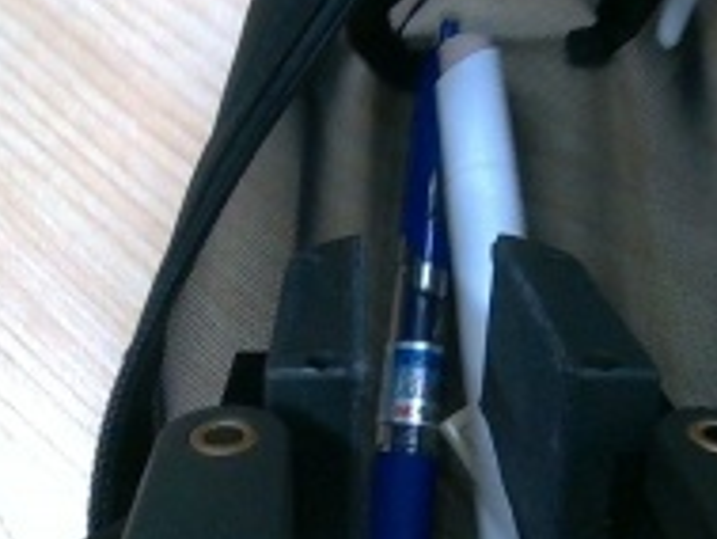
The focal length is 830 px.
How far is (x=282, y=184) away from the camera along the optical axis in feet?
0.59

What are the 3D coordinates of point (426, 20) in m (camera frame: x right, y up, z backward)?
(0.015, 0.054, -0.180)

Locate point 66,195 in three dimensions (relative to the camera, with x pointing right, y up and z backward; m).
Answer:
(-0.067, 0.017, -0.187)

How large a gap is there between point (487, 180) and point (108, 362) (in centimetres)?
8.6

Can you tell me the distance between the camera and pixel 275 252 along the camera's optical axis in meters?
0.17

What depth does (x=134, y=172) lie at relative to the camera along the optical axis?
0.612ft

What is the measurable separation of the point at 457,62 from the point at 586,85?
31 millimetres

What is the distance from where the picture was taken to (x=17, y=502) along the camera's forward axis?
164mm

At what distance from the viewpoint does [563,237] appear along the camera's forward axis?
17.0cm

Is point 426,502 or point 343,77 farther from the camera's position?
point 343,77

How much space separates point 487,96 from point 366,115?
3.1cm

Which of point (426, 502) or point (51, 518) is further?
point (51, 518)

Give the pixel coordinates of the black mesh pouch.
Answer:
(715, 218)

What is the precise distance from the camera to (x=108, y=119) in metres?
0.19

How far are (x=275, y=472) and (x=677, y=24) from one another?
126 millimetres

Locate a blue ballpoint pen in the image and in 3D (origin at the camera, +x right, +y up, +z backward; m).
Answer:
[404,389], at (0.008, -0.020, -0.140)

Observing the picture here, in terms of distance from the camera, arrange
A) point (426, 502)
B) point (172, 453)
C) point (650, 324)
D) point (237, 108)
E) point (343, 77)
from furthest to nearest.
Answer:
1. point (343, 77)
2. point (650, 324)
3. point (426, 502)
4. point (237, 108)
5. point (172, 453)

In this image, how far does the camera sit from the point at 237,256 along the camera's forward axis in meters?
0.18

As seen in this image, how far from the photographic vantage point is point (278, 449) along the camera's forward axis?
71 millimetres
